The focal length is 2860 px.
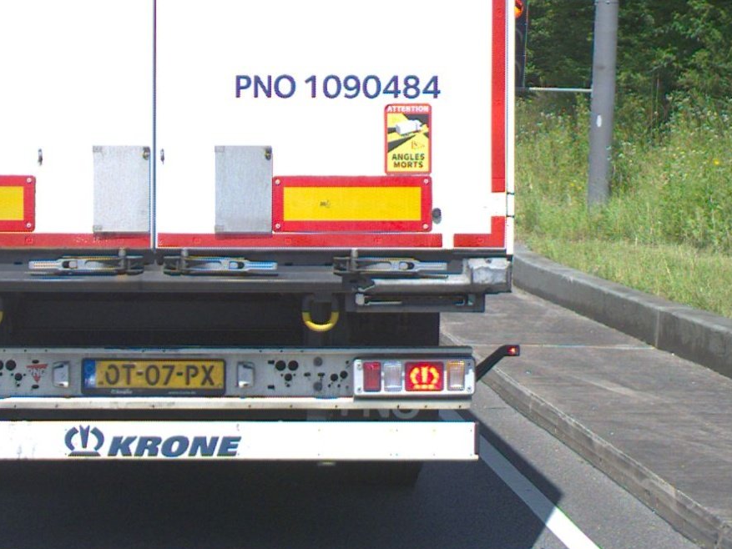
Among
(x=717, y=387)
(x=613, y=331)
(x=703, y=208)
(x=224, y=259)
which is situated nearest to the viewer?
(x=224, y=259)

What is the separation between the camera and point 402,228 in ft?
33.0

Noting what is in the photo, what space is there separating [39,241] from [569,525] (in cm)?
305

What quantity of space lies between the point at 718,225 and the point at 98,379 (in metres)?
18.0

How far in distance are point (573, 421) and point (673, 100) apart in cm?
2362

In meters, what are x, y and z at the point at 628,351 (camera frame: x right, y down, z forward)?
(1.92, 0.56, 21.01)

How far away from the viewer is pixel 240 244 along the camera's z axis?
1037cm

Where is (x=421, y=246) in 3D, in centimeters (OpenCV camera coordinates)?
(19, -10, 1005)

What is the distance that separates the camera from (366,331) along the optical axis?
1245cm

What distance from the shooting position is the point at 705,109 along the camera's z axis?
122 feet

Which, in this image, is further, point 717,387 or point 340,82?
point 717,387

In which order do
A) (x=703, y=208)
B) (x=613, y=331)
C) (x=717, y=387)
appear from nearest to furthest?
(x=717, y=387) < (x=613, y=331) < (x=703, y=208)

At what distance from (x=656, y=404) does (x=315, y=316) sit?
16.1 ft

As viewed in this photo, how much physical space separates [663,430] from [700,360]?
17.2 ft

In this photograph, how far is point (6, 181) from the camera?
408 inches

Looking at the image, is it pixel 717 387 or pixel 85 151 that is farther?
pixel 717 387

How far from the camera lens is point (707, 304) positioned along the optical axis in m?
21.9

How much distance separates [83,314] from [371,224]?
224 centimetres

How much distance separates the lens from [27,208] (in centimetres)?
997

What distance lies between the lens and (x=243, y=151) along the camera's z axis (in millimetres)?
10360

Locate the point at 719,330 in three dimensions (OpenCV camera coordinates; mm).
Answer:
(2388, 379, 19470)

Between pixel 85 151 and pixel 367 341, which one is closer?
pixel 85 151

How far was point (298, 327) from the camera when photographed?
1201 centimetres
